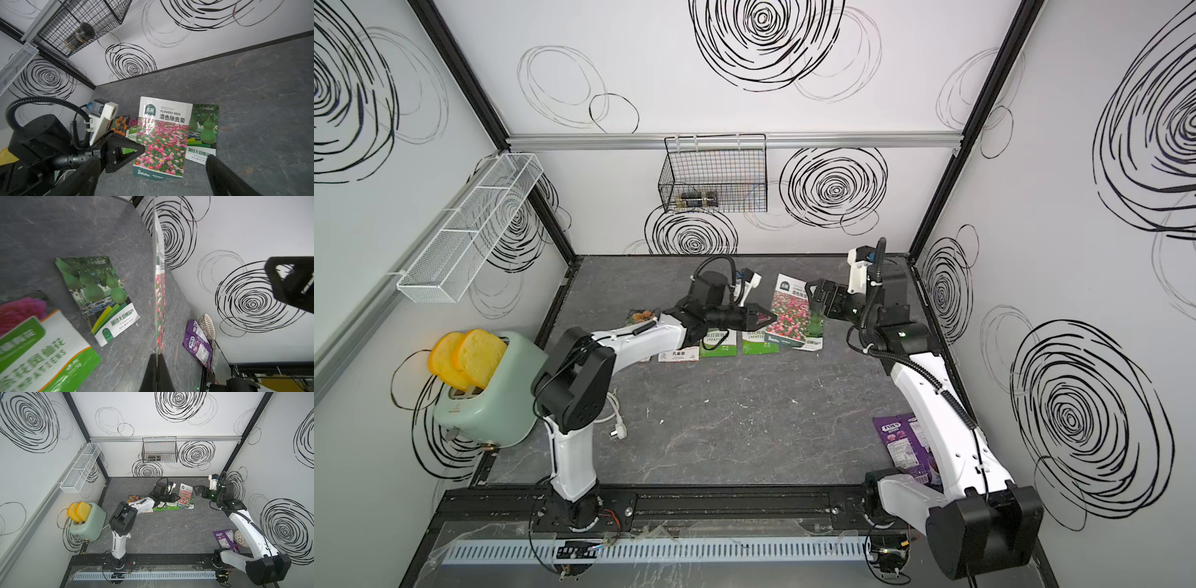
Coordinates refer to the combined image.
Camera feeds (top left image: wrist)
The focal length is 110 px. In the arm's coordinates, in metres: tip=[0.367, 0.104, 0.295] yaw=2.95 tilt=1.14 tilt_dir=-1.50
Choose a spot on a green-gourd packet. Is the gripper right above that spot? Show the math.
Green-gourd packet: at (204, 129)
Spot straight below the gripper: (204, 173)
Offset right in the image ≈ 0.026 m
Offset up in the image ≈ 0.110 m
Image right, in the arm's axes = (cos(yaw), sin(yaw)) = (cos(2.95), sin(2.95)) = (-0.982, 0.190)
Image up, in the arm's axes = (-sin(yaw), cos(yaw)) = (-0.190, -0.982)
Move = offset right · image right + offset up · image up = 0.026 · (-0.982, 0.190) + 0.110 · (-0.190, -0.982) = (-0.046, -0.103) m
Target = tip + move = (0.367, 0.104) + (-0.046, -0.103) = (0.321, 0.001) m
Distance to move = √((-0.046)² + (-0.103)²) = 0.113 m
Lined up (within 0.02 m)? 0.113 ≥ 0.02, so no
